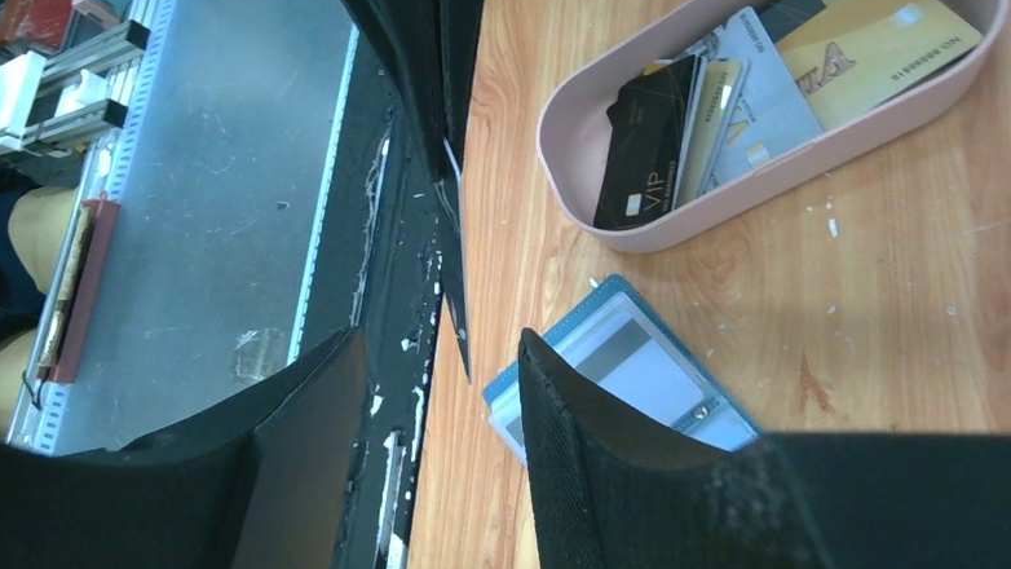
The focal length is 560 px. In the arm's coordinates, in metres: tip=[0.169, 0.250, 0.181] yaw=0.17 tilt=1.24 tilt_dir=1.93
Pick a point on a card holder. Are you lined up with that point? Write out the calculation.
Card holder: pixel (936, 93)
Where the gripper would land if lowered vertically: (609, 397)
Error right in the picture ≈ 0.150 m
Error up in the picture ≈ 0.105 m
Picture right, in the arm's axes = (cos(yaw), sin(yaw)) = (cos(0.17), sin(0.17)) = (0.986, 0.169)
Picture up, in the arm's axes = (-sin(yaw), cos(yaw)) = (-0.169, 0.986)
Move = error right × picture right + error up × picture up = 0.150 × (0.986, 0.169) + 0.105 × (-0.169, 0.986) = (0.130, 0.129) m
New position = tip + move = (0.169, 0.250) + (0.130, 0.129) = (0.299, 0.379) m
Length of the move = √(0.130² + 0.129²) = 0.183 m
Lined up (within 0.02 m)? 0.183 ≥ 0.02, so no
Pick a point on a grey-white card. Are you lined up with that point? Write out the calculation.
Grey-white card: pixel (772, 123)
Where the gripper would land if lowered vertically: (609, 397)
Error right in the picture ≈ 0.095 m
Error up in the picture ≈ 0.115 m
Picture right, in the arm's axes = (cos(yaw), sin(yaw)) = (cos(0.17), sin(0.17)) = (0.986, 0.169)
Picture up, in the arm's axes = (-sin(yaw), cos(yaw)) = (-0.169, 0.986)
Move = error right × picture right + error up × picture up = 0.095 × (0.986, 0.169) + 0.115 × (-0.169, 0.986) = (0.074, 0.129) m
New position = tip + move = (0.169, 0.250) + (0.074, 0.129) = (0.243, 0.379) m
Length of the move = √(0.074² + 0.129²) = 0.149 m
Lined up (within 0.02 m)? 0.149 ≥ 0.02, so no
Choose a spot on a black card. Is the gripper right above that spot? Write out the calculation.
Black card: pixel (647, 115)
Where the gripper would land if lowered vertically: (609, 397)
Error right in the picture ≈ 0.040 m
Error up in the picture ≈ 0.139 m
Picture right, in the arm's axes = (cos(yaw), sin(yaw)) = (cos(0.17), sin(0.17)) = (0.986, 0.169)
Picture up, in the arm's axes = (-sin(yaw), cos(yaw)) = (-0.169, 0.986)
Move = error right × picture right + error up × picture up = 0.040 × (0.986, 0.169) + 0.139 × (-0.169, 0.986) = (0.016, 0.144) m
New position = tip + move = (0.169, 0.250) + (0.016, 0.144) = (0.185, 0.394) m
Length of the move = √(0.016² + 0.144²) = 0.145 m
Lined up (within 0.02 m)? 0.145 ≥ 0.02, so no
